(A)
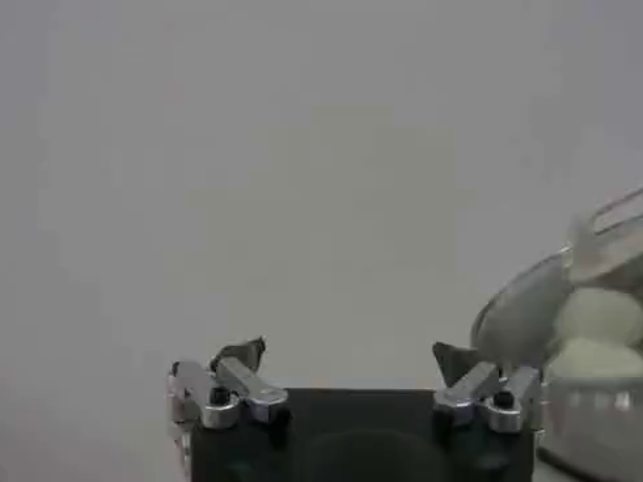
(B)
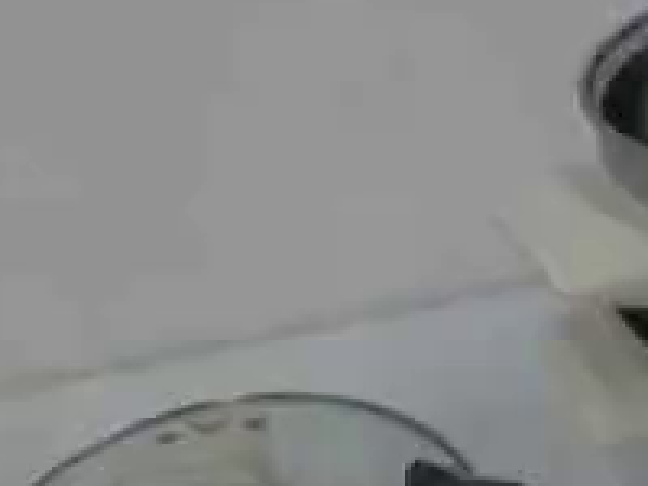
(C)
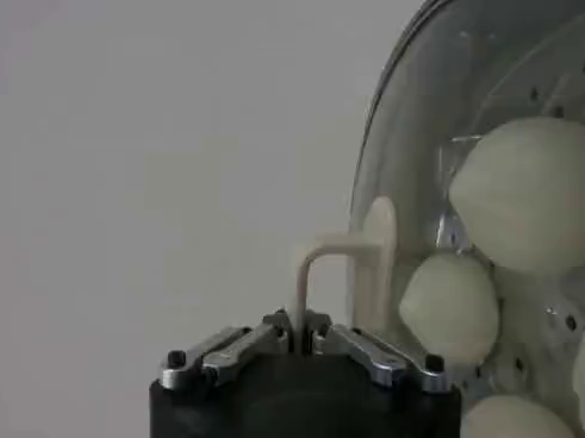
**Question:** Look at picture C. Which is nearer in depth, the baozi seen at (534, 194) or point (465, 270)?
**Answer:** the baozi seen at (534, 194)

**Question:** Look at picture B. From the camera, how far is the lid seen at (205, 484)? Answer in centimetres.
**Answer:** 54.9 centimetres

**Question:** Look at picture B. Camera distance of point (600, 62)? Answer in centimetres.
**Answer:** 43.7 centimetres

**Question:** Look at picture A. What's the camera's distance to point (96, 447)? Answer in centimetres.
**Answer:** 66.4 centimetres

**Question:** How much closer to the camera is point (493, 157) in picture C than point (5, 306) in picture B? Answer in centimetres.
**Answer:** 57.0 centimetres

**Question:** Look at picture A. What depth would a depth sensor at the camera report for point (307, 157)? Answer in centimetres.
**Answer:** 60.9 centimetres

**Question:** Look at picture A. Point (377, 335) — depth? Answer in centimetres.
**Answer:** 61.8 centimetres

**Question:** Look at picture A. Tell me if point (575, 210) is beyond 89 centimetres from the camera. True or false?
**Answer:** false

